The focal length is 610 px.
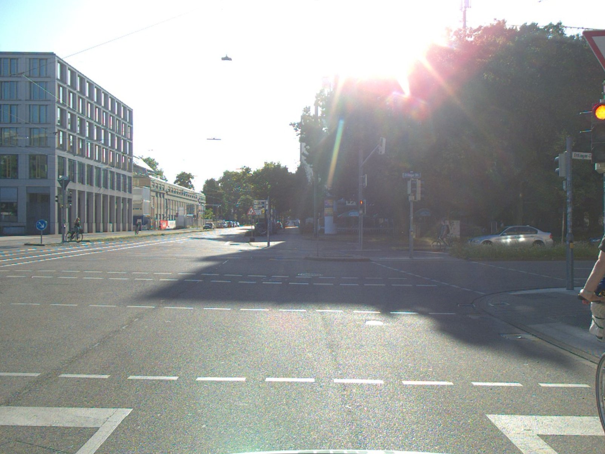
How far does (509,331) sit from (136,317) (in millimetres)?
5970

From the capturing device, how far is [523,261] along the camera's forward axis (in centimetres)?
2317

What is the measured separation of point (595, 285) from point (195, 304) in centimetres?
879

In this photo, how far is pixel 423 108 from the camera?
43.2 m

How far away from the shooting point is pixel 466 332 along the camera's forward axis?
933cm

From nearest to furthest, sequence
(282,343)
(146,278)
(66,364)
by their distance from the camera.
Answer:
1. (66,364)
2. (282,343)
3. (146,278)

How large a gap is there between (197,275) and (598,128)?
12128 mm

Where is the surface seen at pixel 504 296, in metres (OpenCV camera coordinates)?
(4.54, 1.48, 13.65)

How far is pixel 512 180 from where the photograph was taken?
49260mm

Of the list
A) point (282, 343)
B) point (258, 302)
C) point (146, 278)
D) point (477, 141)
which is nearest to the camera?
point (282, 343)

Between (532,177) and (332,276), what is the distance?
29.0m

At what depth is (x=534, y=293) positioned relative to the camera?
14076 millimetres

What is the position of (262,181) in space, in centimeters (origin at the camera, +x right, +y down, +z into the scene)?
(-508, -551, 7770)

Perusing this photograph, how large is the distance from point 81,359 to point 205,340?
1826 mm

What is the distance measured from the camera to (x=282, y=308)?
11517 millimetres

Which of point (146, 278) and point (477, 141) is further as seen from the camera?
point (477, 141)

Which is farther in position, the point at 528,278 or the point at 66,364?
the point at 528,278

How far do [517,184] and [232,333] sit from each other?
44137 millimetres

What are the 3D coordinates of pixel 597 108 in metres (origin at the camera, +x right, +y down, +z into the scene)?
(4.10, -1.57, 8.39)

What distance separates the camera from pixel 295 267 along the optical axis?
2109 cm

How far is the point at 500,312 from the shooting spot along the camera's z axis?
11.3m

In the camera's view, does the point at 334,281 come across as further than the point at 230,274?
No

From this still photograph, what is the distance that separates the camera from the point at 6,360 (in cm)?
687
